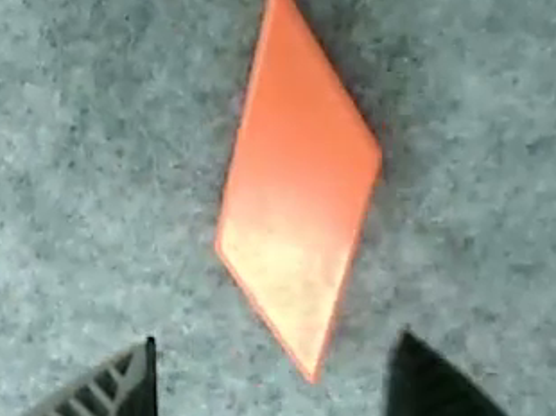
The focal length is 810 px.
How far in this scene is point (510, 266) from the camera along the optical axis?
15.4 centimetres

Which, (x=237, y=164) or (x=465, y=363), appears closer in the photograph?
(x=237, y=164)

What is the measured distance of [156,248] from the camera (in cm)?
15.2

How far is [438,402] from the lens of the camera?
0.344ft

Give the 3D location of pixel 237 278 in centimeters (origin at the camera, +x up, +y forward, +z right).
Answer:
(-1.3, 14.5, -0.7)

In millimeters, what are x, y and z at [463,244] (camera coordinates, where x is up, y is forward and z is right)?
(-7, 153, 34)

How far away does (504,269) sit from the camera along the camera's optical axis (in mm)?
155

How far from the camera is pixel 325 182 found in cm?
13.8

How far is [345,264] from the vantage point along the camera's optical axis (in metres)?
0.14

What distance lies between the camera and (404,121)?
0.14 meters

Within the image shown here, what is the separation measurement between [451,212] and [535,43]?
0.107 ft

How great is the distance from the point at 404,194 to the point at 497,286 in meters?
0.03

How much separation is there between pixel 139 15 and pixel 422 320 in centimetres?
7.8

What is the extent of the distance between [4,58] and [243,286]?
2.28 inches

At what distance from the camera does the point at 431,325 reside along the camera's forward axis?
0.522 ft

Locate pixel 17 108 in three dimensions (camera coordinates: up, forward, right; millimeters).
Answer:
(18, 142, -47)

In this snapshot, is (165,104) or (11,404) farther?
(11,404)

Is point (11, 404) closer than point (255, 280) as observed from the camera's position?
No

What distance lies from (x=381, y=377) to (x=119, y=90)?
0.08 m

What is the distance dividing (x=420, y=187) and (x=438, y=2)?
0.03m

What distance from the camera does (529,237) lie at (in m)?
0.15
